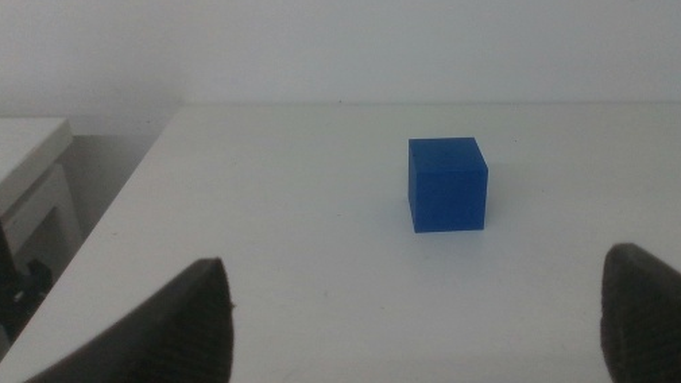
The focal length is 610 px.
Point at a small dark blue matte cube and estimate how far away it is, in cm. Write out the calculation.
Pixel: (448, 184)
Opposite edges: (448, 138), (448, 231)
Size in pixels = 231 - 138 = 93 px
Real size ≈ 6.8 cm
Depth = focal length × real size / size in pixels = 610 × 6.8 / 93 = 44.6 cm
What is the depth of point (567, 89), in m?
0.646
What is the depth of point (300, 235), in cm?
43.7
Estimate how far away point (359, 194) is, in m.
0.487
